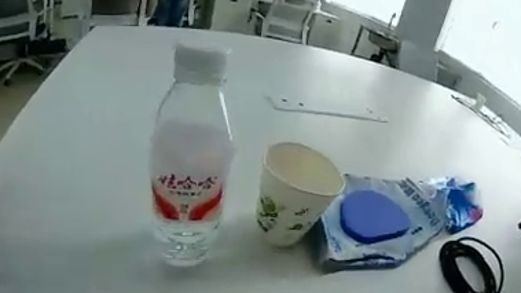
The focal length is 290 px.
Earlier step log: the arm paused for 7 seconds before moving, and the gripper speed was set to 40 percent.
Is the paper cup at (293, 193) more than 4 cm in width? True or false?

true

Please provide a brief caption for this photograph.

Bottle, cup and packet on a table

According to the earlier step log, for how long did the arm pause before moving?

The arm paused for 7 seconds before moving.

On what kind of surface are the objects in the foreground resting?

The objects are resting on a smooth white tabletop.

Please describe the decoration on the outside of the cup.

The cup is decorated with a green, leaf-like print on a pale background.

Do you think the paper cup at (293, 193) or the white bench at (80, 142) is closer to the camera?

the paper cup

